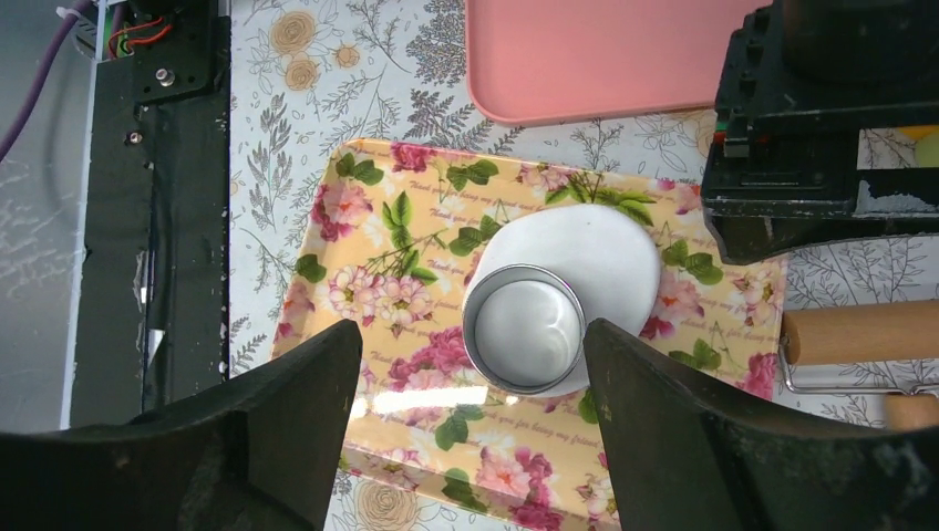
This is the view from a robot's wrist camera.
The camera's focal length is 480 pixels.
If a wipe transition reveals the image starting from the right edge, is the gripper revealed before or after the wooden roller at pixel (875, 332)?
after

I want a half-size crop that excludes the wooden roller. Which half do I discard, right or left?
right

